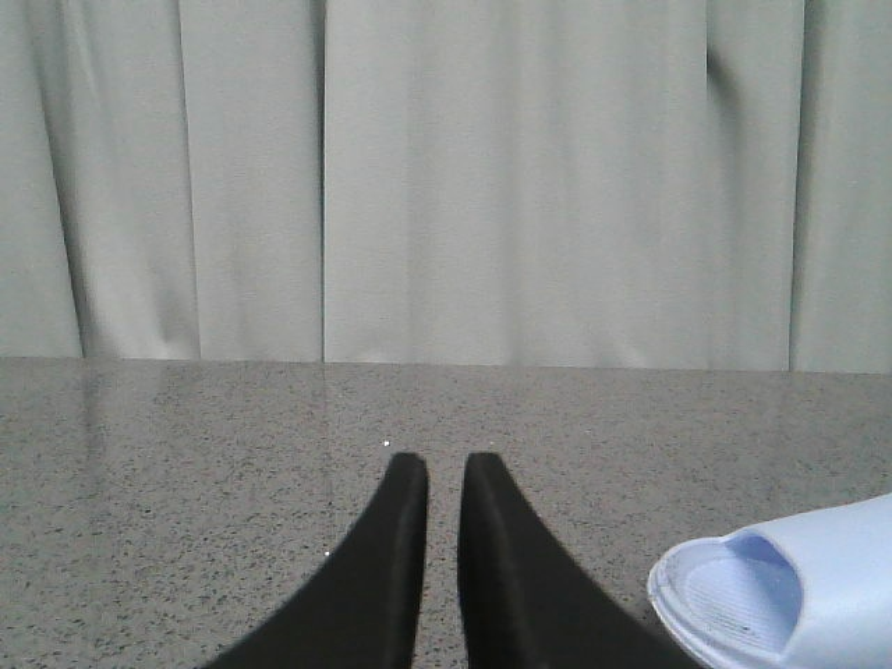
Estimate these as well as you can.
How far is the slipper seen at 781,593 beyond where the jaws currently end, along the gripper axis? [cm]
11.4
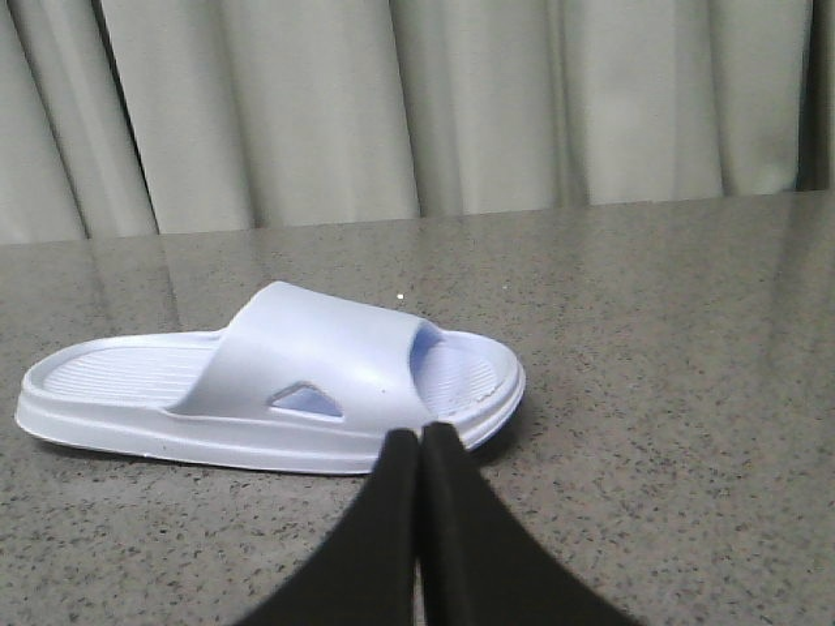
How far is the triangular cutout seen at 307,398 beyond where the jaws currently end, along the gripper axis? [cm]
13.5
